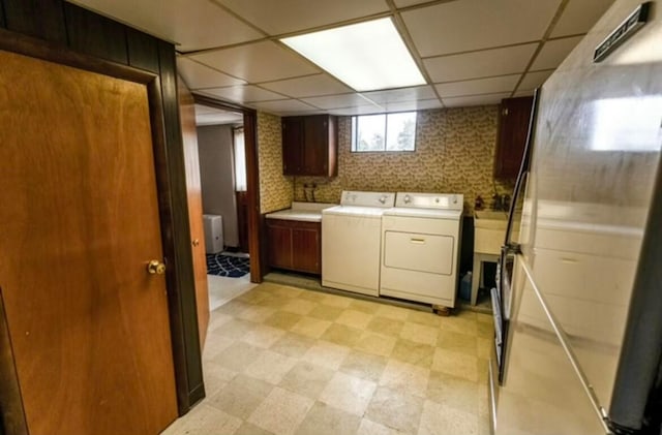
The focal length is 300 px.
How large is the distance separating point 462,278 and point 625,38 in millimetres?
3214

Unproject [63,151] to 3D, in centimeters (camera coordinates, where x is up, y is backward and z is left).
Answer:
(27, -122, 108)

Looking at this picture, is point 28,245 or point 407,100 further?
point 407,100

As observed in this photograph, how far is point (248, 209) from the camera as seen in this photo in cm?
382

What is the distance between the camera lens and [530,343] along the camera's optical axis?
35.9 inches

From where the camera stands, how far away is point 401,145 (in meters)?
3.78

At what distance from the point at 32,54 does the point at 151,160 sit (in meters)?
0.59

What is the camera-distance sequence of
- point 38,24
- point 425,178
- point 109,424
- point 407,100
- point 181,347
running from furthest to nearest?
point 425,178 > point 407,100 > point 181,347 > point 109,424 > point 38,24

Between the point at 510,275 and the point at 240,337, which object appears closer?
the point at 510,275

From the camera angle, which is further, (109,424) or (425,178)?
(425,178)

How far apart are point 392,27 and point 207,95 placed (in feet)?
6.59

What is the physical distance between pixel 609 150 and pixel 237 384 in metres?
2.34

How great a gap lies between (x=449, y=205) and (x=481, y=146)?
2.44ft

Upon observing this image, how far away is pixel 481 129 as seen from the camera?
11.0ft

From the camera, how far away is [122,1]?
3.92ft

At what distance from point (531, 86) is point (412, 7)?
1813 millimetres

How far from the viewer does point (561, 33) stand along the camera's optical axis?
150 cm

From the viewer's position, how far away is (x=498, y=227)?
2949 mm

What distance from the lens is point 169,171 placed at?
5.46ft

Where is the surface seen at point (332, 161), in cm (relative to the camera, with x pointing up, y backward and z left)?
(74, -402, -2)

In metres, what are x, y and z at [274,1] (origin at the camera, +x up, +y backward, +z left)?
(0.86, -1.21, 0.22)

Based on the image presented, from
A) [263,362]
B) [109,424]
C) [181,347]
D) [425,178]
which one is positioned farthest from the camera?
[425,178]

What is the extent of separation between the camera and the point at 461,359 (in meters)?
2.38
